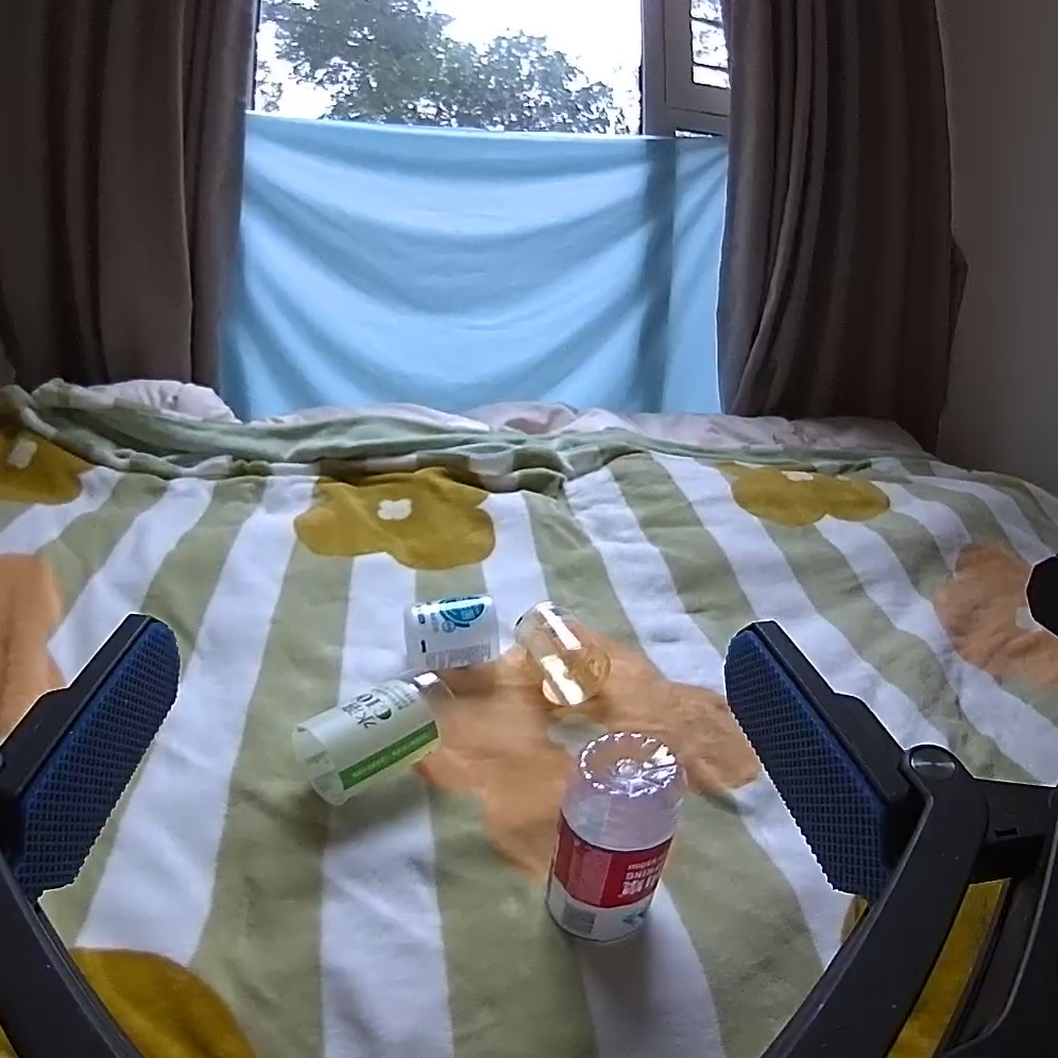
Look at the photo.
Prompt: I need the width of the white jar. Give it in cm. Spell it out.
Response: Eight centimetres.

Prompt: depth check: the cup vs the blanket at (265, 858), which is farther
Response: The cup.

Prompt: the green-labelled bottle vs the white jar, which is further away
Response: The white jar.

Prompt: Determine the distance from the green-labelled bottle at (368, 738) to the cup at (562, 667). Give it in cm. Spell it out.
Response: Nineteen centimetres.

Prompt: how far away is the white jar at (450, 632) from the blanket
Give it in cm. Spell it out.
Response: Twenty-five centimetres.

